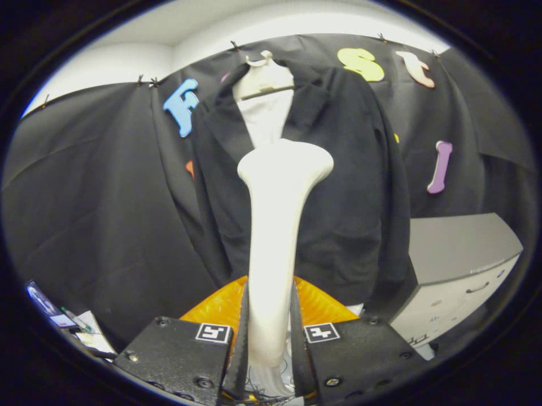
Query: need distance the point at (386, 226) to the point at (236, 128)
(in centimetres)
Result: 38.2 cm.
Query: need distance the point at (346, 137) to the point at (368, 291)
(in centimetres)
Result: 37.5 cm.
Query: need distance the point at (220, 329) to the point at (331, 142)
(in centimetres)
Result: 31.4 cm.
